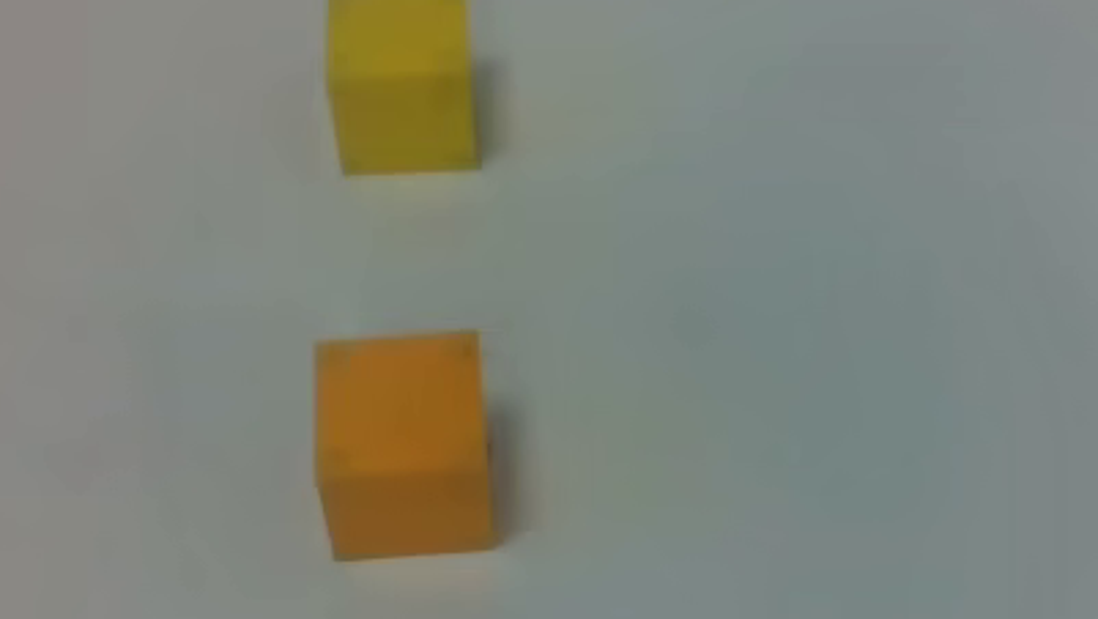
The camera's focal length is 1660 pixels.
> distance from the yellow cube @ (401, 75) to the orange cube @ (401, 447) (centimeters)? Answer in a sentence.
That's roughly 12.8 cm.
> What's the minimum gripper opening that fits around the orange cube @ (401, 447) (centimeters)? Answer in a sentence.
I'd say 4.0 cm.
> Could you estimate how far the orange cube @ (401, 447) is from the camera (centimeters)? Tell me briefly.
Somewhere near 38.3 cm.
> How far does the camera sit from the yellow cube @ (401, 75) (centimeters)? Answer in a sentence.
The yellow cube @ (401, 75) sits about 46.1 cm away.
